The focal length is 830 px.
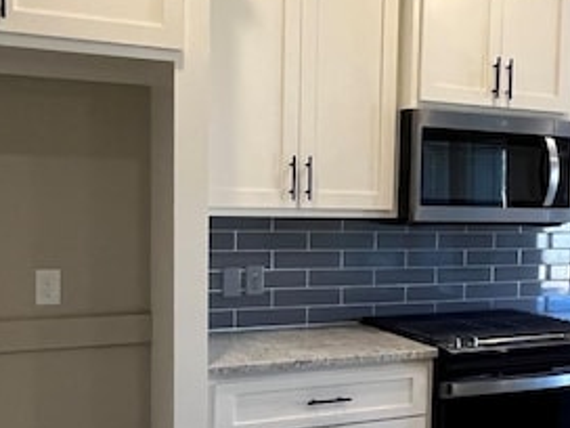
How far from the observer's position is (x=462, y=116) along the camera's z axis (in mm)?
2946

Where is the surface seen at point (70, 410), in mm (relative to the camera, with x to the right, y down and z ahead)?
(-733, 684, 2984)

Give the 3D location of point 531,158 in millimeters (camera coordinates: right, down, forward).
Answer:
(937, -214, 3080)

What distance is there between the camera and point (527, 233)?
3.52 meters

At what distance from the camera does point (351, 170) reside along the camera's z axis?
114 inches

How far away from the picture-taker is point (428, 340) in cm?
279

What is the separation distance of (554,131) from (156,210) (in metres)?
1.50

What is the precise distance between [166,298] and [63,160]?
2.17ft

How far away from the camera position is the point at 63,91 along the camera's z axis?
9.62 ft

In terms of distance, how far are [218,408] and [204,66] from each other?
39.9 inches

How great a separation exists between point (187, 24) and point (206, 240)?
2.02 feet

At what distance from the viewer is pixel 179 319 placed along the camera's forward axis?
2471 millimetres

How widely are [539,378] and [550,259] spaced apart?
0.91m

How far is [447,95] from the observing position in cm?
293

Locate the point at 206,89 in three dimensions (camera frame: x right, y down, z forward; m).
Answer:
(-0.22, -0.36, 2.49)

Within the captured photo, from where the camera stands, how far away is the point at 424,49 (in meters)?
2.90

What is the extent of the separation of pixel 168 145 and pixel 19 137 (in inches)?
23.5

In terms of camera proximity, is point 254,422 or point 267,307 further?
point 267,307

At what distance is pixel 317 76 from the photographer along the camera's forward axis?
285 cm
